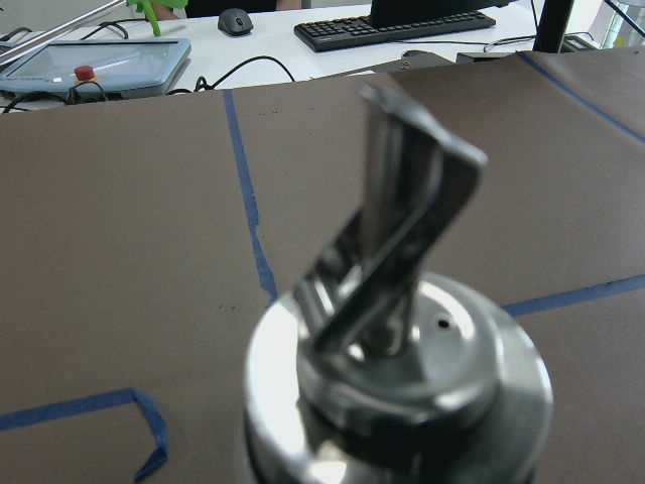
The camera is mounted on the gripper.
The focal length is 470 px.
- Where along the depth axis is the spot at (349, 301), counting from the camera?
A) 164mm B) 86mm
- A
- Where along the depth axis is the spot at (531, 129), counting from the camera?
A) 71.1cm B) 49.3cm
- B
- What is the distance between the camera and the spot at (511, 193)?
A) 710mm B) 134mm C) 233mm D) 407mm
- D
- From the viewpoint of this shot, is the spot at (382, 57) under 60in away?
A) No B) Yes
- B
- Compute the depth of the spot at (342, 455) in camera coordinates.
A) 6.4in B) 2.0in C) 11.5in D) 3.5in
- A
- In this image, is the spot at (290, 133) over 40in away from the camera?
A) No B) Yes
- A
